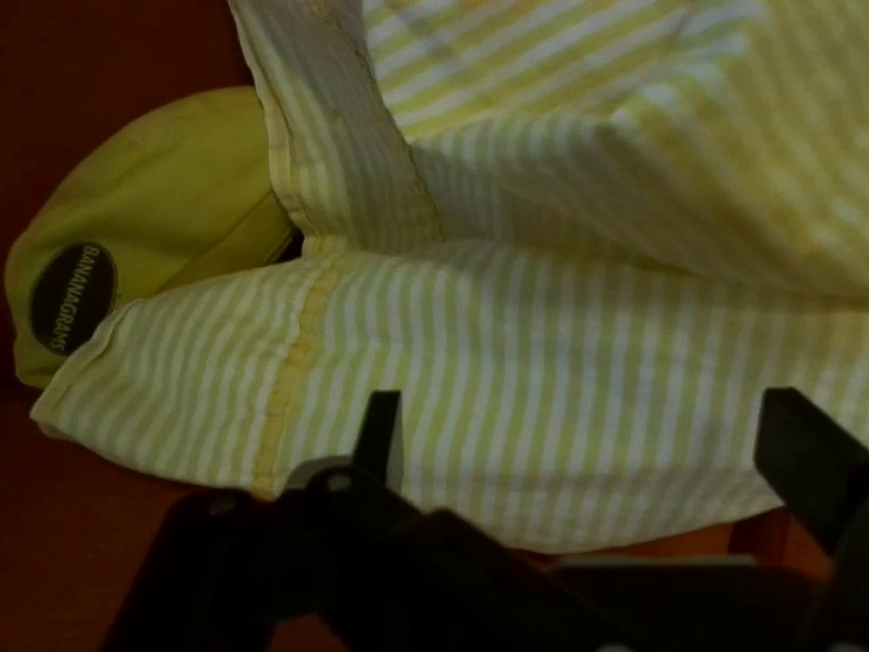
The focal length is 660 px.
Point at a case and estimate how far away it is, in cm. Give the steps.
Pixel: (167, 195)
Endpoints: (6, 298), (267, 156)
Span in the image = sqrt((267 - 6)**2 + (298 - 156)**2) = 297 px
Physical span ~ 12.9 cm
Distance = focal length * physical span / span in the image = 660 * 12.9 / 297 = 28.7 cm
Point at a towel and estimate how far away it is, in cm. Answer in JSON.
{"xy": [529, 352], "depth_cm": 21.1}
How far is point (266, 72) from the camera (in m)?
0.285
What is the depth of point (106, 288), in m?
0.296
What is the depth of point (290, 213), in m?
0.308
